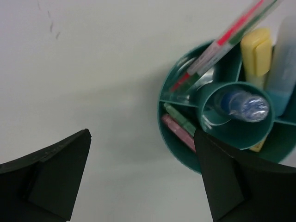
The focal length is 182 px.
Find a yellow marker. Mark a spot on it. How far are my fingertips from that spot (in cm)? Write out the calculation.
Where the fingertips would meet: pixel (141, 133), depth ≈ 14.9 cm
Yellow marker: pixel (256, 51), depth ≈ 15.7 cm
Ahead = object depth − fingertip depth = 15.7 − 14.9 = 0.8 cm
Right of the fingertips ≈ 10.0 cm
Down from the fingertips ≈ -7.1 cm
Straight-line distance = √(ahead² + right² + down²) = √(0.8² + 10.0² + (-7.1)²) = 12.3 cm
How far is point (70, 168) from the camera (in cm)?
11.4
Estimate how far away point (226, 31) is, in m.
0.170
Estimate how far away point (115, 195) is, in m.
0.327
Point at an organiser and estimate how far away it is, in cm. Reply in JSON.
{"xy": [183, 155], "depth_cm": 21.3}
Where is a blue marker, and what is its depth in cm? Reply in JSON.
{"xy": [244, 105], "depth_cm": 13.4}
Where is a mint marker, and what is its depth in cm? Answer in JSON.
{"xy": [282, 70], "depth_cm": 16.6}
